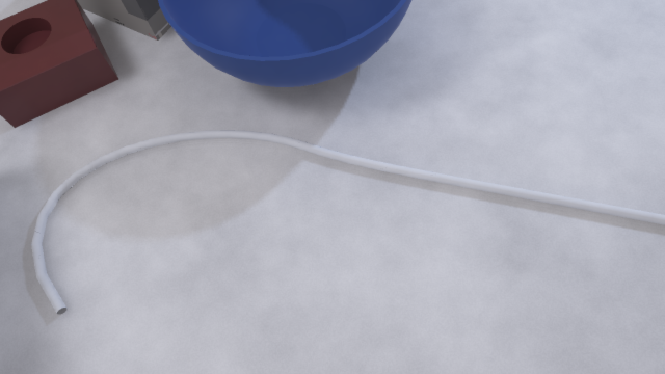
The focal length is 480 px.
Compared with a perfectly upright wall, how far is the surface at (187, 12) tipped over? 26°
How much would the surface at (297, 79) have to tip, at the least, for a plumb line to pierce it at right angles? 66°
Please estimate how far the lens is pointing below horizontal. 61°
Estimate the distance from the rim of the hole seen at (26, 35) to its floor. 0.012 m
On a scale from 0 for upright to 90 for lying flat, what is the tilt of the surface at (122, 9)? 0°
